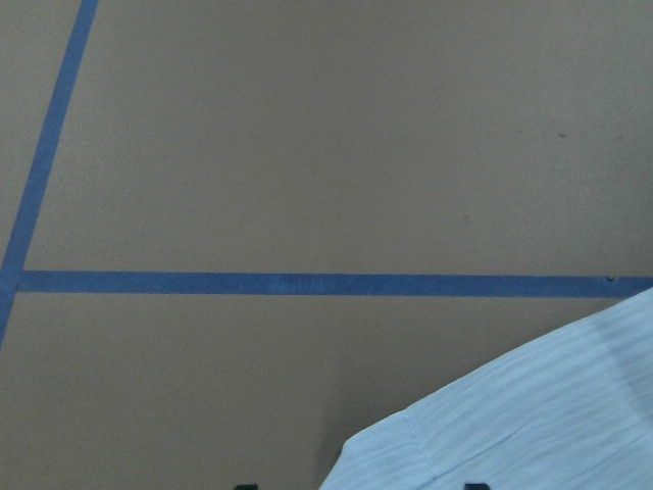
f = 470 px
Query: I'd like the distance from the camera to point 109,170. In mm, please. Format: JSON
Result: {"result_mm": 232}
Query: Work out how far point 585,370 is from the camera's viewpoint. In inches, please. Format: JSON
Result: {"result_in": 7.6}
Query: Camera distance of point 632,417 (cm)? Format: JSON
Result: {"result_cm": 18.2}
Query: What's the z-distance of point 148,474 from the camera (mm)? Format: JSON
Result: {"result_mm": 180}
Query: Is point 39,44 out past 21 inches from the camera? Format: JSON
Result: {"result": false}
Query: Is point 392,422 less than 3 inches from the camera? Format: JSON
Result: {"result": false}
